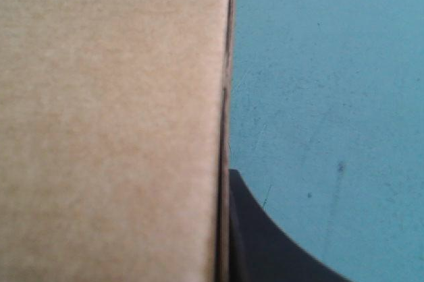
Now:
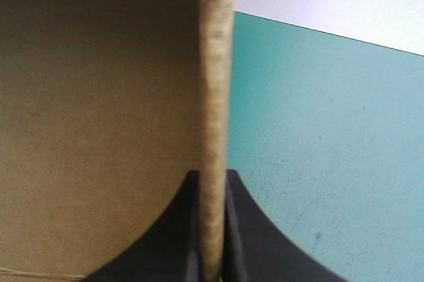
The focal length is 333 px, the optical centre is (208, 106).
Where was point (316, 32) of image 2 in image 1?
out of view
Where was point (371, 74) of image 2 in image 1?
out of view
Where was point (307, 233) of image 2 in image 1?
[324, 165]
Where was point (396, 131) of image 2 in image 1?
[417, 7]
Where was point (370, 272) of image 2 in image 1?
[421, 206]
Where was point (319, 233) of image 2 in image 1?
[342, 163]
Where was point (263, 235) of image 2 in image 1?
on the gripper
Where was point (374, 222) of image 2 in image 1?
[413, 135]
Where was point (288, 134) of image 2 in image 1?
[272, 26]
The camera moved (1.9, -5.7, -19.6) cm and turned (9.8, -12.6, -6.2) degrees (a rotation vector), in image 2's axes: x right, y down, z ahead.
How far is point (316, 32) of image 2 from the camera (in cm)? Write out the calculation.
In image 1: out of view, so can't triangulate
Depth by eye ≈ 63.1 cm
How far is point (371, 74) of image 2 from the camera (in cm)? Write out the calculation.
In image 1: out of view, so can't triangulate
Depth by eye ≈ 56.8 cm
